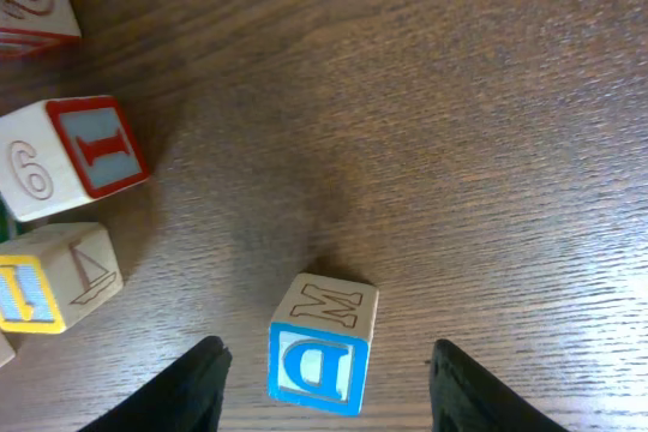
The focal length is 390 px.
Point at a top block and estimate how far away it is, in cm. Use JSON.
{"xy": [58, 151], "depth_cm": 10.7}
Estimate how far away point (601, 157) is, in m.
0.109
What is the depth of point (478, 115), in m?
0.112
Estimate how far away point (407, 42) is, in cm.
10.9
